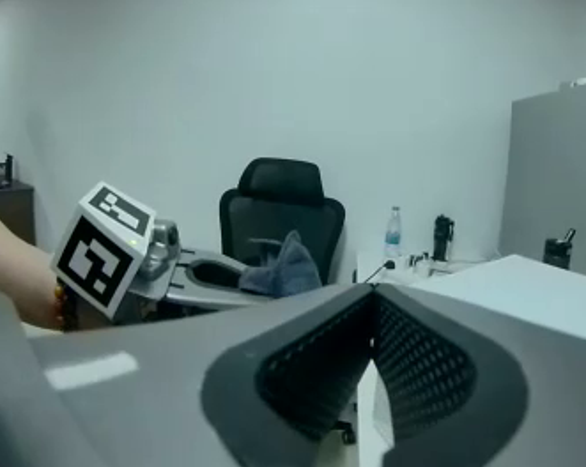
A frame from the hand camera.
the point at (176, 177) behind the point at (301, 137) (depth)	0.209 meters.
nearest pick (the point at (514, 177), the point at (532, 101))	The point at (532, 101).
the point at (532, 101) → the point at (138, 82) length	1.895 meters.
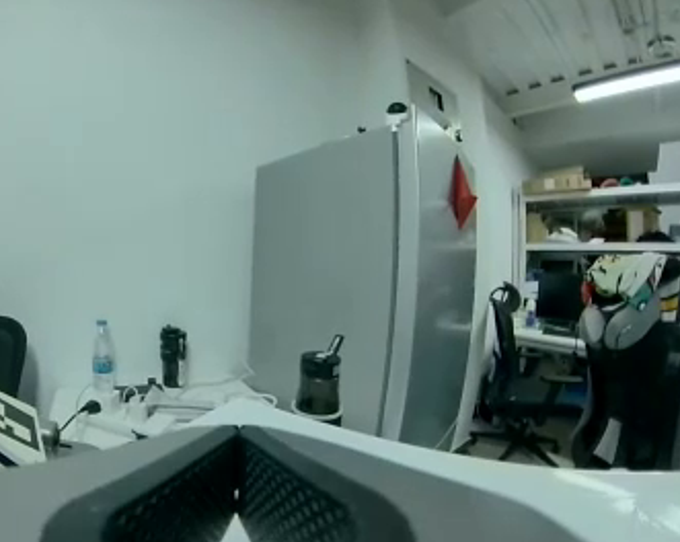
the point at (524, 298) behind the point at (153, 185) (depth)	1.871 meters.
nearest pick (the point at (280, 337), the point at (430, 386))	The point at (430, 386).
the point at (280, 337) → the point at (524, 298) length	2.556 meters.
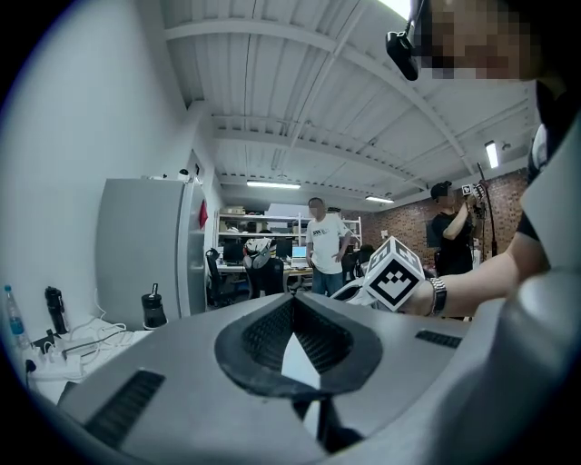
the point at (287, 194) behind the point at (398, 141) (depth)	2.107 meters.
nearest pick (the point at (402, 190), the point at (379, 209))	The point at (402, 190).
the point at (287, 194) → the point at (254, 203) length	1.025 meters.
